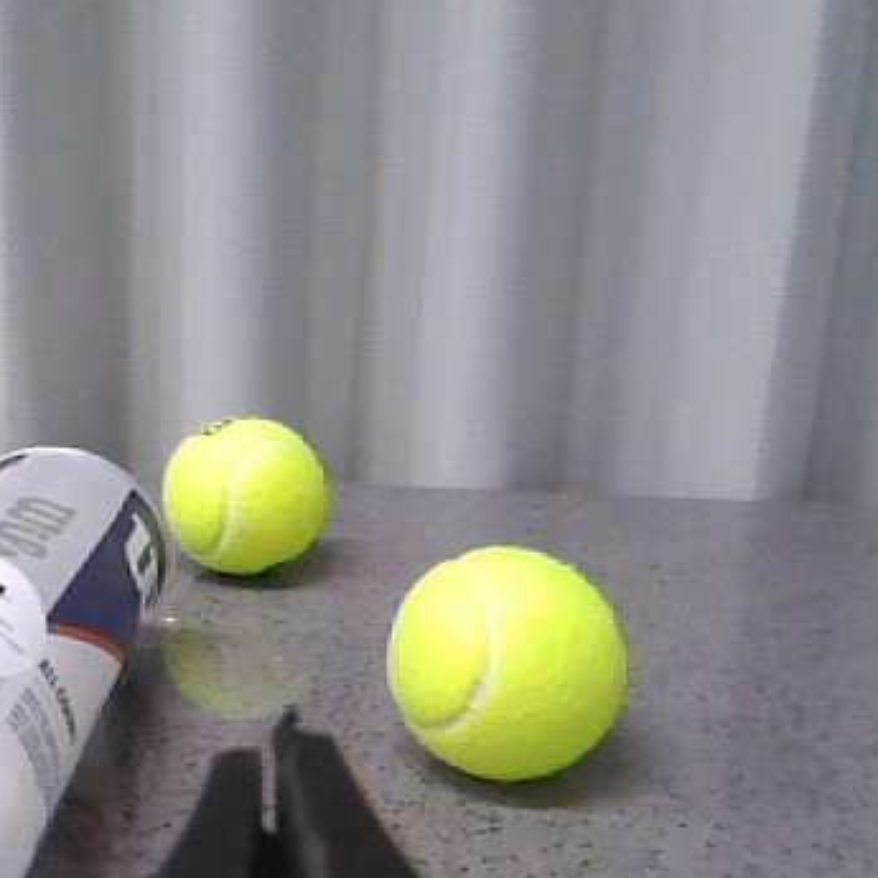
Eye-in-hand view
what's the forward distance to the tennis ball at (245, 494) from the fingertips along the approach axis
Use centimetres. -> 36.1
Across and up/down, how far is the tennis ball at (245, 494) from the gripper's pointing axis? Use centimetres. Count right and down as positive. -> (-0.6, 10.1)
